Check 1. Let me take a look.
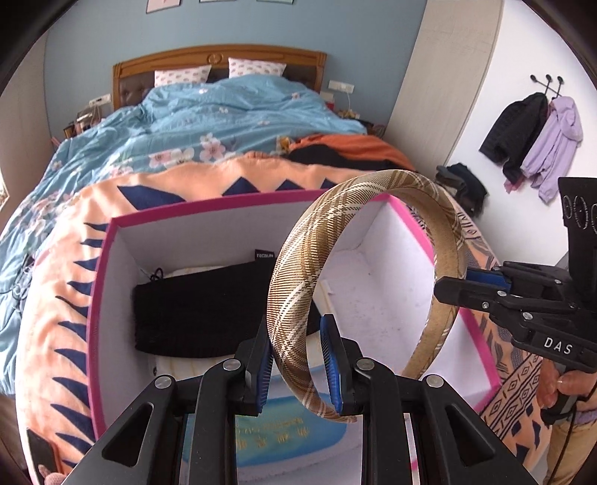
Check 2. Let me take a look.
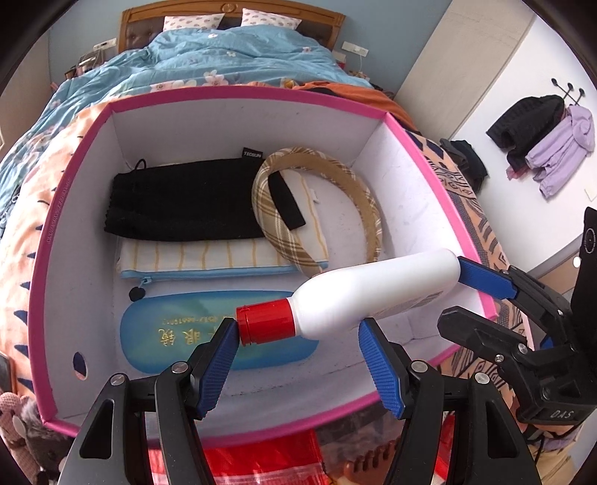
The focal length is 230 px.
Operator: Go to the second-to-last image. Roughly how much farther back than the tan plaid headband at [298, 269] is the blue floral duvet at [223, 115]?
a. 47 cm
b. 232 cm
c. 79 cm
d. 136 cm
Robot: c.
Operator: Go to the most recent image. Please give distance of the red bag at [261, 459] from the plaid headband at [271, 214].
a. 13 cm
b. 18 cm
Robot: b.
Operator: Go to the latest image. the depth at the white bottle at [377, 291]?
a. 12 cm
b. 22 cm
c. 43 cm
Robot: a.
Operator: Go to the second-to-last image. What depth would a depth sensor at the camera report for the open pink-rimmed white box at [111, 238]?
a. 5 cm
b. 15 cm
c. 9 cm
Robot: b.
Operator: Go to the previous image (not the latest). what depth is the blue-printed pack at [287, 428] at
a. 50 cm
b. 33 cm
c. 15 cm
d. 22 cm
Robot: c.
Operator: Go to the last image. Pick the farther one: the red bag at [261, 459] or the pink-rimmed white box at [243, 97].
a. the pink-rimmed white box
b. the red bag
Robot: a.
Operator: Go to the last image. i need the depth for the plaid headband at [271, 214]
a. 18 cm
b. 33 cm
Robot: a.
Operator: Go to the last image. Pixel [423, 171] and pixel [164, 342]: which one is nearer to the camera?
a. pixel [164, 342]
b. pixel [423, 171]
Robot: a.
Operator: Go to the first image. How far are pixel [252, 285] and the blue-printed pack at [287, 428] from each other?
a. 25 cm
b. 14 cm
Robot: b.
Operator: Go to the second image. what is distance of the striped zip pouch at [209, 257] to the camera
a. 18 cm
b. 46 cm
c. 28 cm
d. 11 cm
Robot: a.
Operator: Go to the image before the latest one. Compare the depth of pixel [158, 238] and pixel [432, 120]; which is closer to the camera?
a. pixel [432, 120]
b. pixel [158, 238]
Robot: b.
